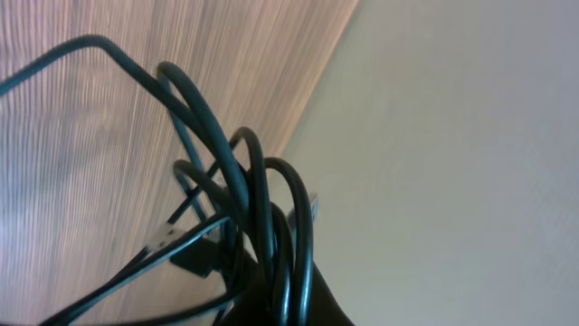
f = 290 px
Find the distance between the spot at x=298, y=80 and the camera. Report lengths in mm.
422 mm
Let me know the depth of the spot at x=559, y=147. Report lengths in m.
0.323 m
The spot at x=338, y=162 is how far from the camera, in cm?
47.2 cm
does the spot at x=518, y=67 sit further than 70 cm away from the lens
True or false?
false
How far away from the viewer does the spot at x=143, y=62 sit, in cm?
24.0 cm
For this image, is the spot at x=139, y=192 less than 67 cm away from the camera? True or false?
true
